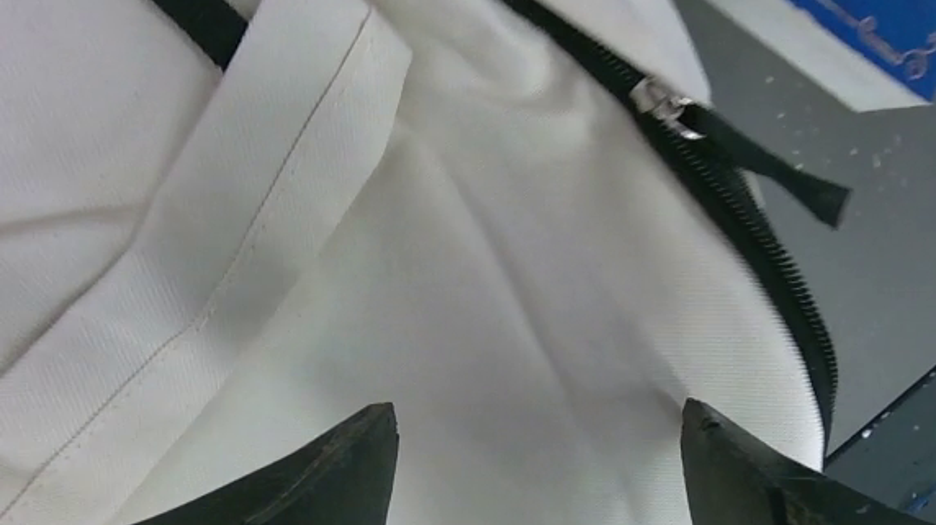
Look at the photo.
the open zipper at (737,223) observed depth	0.14 meters
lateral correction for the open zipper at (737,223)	Right
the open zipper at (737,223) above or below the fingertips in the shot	Above
